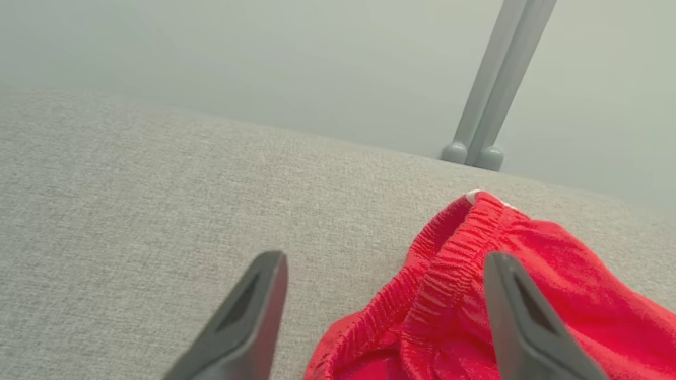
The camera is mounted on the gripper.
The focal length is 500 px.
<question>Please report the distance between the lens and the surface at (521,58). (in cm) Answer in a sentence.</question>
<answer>The camera depth at the surface at (521,58) is 68.2 cm.</answer>
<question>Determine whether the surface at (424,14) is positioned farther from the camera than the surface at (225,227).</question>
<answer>yes</answer>
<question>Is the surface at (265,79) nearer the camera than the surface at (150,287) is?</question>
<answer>no</answer>
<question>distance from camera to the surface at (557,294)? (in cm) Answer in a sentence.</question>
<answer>The surface at (557,294) is at a depth of 17.6 cm.</answer>
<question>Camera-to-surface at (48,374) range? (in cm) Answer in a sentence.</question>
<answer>From the viewpoint of this photo, the surface at (48,374) is 18.2 cm away.</answer>
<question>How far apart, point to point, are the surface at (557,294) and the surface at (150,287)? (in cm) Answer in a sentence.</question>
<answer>The real-world distance between the surface at (557,294) and the surface at (150,287) is approximately 17.3 cm.</answer>
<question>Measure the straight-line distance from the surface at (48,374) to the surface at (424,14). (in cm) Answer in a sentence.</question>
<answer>As the crow flies, the surface at (48,374) to the surface at (424,14) is 58.7 cm.</answer>
